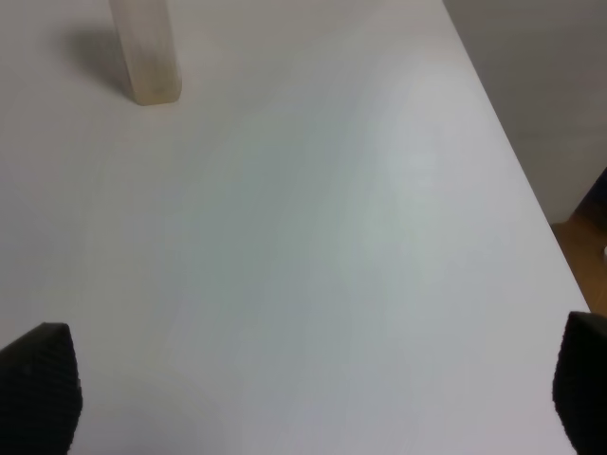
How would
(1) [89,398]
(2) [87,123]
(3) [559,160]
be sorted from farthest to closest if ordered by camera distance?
(3) [559,160] > (2) [87,123] > (1) [89,398]

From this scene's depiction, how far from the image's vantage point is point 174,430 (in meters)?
0.318

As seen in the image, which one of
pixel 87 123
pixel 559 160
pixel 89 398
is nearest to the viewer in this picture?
pixel 89 398

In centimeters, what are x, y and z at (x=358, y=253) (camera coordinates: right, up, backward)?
(3.8, -1.8, -40.8)

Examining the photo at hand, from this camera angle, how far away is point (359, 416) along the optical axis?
33.0 cm

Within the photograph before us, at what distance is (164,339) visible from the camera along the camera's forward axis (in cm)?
35.4

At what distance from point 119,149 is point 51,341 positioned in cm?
37.4

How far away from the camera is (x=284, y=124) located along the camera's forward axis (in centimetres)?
49.2

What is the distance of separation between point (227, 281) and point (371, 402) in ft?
0.401

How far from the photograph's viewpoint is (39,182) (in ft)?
1.407

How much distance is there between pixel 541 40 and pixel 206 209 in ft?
2.423

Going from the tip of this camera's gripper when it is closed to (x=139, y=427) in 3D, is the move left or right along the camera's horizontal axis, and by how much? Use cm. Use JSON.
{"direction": "left", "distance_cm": 9.3}

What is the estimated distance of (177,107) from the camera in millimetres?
496

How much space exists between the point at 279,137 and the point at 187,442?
257 millimetres

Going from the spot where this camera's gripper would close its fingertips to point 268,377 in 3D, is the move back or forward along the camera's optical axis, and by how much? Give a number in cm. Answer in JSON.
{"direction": "forward", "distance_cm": 22.2}

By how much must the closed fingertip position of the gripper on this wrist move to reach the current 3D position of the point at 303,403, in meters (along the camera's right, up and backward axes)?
(-0.004, -0.071, -0.213)

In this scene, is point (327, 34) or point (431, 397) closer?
point (431, 397)

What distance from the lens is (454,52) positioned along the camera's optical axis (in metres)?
0.583

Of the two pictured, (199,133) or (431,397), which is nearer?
(431,397)

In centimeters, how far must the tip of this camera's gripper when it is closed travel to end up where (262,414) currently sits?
22.2

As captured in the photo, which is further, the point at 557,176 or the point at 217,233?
the point at 557,176

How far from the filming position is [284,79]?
0.532m

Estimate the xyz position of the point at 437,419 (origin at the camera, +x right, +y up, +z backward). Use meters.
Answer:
(0.075, -0.109, -0.332)

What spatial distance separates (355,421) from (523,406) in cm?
10.0

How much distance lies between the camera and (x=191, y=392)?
0.333 meters

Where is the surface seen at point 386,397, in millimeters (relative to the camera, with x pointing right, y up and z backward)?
(47, -99, -339)

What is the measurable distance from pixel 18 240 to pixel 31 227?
0.012 m
